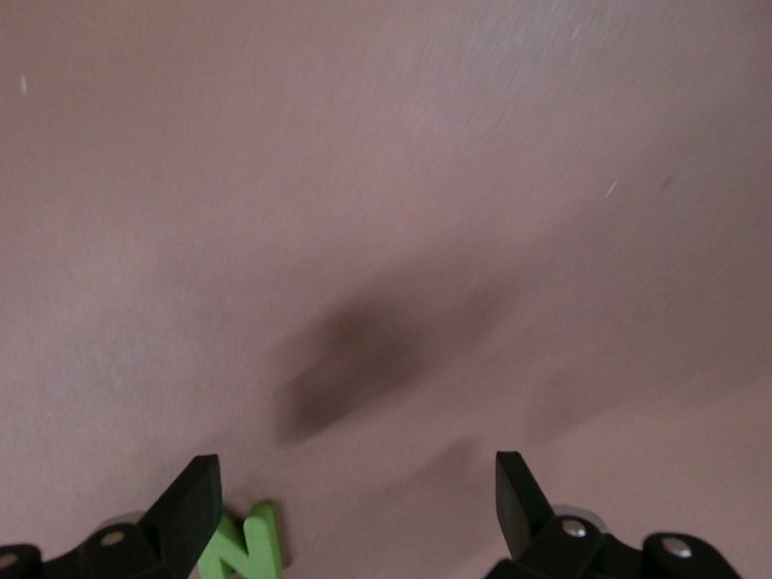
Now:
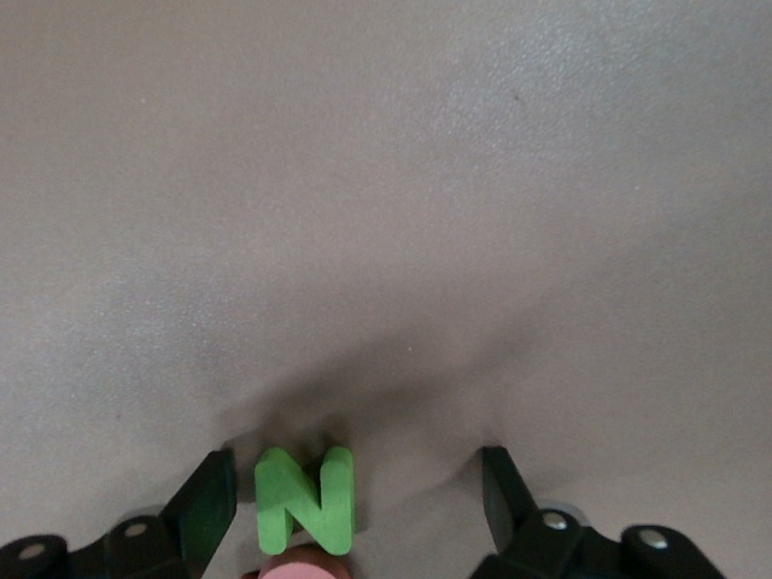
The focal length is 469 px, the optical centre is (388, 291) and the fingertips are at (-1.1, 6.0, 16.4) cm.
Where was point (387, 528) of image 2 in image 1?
[313, 562]
